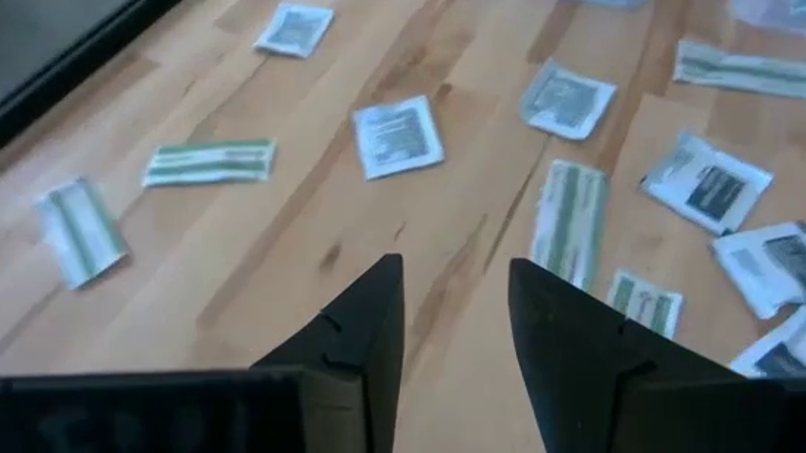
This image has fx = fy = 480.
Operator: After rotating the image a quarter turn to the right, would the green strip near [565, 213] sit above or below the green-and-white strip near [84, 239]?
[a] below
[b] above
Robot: a
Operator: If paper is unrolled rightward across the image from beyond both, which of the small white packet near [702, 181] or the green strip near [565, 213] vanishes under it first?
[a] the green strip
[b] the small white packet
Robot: a
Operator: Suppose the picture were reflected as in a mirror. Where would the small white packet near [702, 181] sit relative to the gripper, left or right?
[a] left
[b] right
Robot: a
